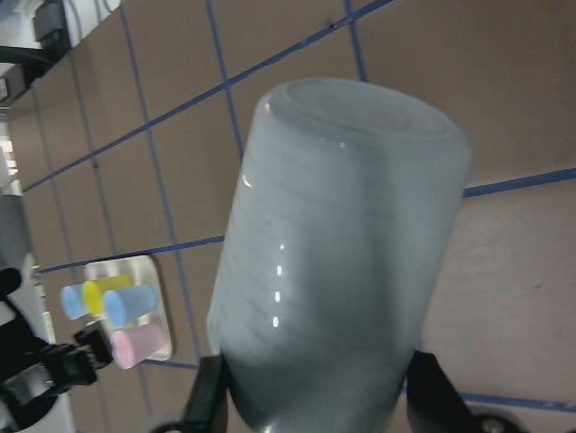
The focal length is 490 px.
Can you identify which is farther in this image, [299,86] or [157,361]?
[157,361]

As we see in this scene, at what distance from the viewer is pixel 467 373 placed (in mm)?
595

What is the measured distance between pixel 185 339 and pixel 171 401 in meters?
0.17

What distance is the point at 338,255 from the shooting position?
12.4cm

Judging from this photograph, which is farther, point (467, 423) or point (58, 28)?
point (58, 28)

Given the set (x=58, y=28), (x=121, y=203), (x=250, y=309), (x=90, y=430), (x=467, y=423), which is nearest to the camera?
(x=467, y=423)

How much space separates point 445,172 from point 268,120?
0.05 m

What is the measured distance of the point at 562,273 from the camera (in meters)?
0.50

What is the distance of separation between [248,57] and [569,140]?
1.479ft

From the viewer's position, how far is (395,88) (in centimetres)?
58.7

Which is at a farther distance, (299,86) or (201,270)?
(201,270)

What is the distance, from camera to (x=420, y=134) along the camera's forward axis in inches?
4.87

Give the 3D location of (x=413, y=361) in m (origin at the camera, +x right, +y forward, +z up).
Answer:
(0.038, 0.151, -0.044)

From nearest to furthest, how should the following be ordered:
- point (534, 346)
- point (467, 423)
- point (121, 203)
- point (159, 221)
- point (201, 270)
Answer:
point (467, 423), point (534, 346), point (201, 270), point (159, 221), point (121, 203)

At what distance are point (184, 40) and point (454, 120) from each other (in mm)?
494

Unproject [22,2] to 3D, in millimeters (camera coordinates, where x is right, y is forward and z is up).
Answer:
(-746, 1357, 601)

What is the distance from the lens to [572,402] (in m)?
0.52

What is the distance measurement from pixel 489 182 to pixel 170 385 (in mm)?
796

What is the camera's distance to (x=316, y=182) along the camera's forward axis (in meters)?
0.12

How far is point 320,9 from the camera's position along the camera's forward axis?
634 mm

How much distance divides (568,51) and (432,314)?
32.4 cm

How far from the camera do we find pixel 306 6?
2.124 ft

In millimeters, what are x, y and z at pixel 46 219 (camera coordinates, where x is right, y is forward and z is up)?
(-664, 1347, -9)
